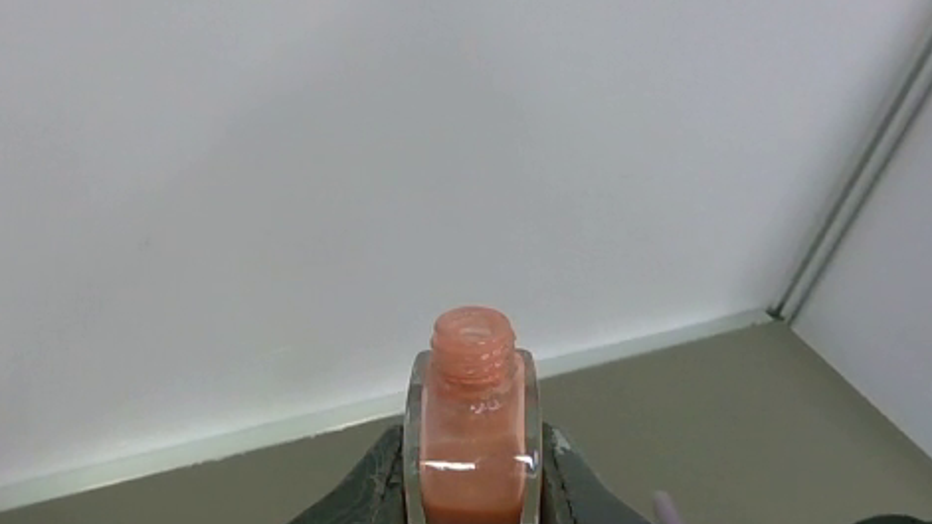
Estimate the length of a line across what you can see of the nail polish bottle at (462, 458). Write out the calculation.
Physical size ≈ 2.0 cm
Edges: (404, 458), (539, 458)
Size in the image = 539 - 404 = 135 px
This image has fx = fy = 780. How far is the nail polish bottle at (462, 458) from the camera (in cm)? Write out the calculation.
Distance from the camera = focal length * physical size / size in the image = 780 * 2.0 / 135 = 11.6 cm
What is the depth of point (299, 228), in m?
0.570
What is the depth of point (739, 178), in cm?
77.6
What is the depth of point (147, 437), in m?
0.631
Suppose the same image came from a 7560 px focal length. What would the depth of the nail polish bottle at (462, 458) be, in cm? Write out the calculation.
Distance from the camera = focal length * physical size / size in the image = 7560 * 2.0 / 135 = 112.0 cm
